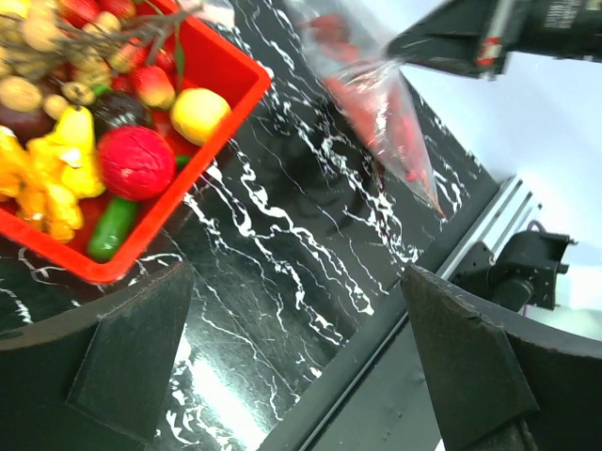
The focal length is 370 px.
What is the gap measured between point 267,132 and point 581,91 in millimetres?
500

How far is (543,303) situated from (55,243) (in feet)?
1.576

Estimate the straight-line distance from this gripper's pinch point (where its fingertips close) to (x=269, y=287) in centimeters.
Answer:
27.0

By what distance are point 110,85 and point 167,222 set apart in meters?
0.147

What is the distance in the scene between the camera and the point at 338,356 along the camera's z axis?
425 mm

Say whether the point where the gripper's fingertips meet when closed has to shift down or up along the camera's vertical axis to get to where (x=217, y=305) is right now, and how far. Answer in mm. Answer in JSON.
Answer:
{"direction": "down", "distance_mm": 61}

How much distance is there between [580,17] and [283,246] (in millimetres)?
331

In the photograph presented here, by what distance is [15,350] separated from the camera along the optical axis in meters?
0.060

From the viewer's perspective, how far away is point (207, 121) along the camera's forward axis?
0.386 m

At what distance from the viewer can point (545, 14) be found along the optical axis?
0.264 meters

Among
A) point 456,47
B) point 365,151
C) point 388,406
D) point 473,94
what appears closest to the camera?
point 456,47

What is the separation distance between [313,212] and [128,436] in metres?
0.389

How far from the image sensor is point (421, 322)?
12.9 centimetres

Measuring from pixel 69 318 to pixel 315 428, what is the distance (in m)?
0.362

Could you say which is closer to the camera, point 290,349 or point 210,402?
point 210,402

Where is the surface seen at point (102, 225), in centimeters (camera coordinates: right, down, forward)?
(-18.1, -0.4, 32.9)

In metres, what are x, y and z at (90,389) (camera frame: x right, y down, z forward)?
(-0.047, 0.036, 0.080)

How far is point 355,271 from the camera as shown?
470 mm

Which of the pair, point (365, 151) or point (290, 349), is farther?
point (365, 151)

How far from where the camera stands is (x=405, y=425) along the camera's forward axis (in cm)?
42.1

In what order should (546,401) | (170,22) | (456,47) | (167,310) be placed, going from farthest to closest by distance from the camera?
(170,22)
(456,47)
(167,310)
(546,401)

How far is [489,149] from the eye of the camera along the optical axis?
70.9cm

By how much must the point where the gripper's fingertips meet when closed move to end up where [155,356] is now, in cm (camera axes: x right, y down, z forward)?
(-4.4, 2.1, -3.5)

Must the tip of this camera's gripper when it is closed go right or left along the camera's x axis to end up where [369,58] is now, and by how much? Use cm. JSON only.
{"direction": "right", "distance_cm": 6.3}

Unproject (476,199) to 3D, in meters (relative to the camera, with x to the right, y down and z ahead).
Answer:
(0.299, -0.050, 0.628)

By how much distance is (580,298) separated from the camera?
0.383 metres

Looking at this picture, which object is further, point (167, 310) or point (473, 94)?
point (473, 94)
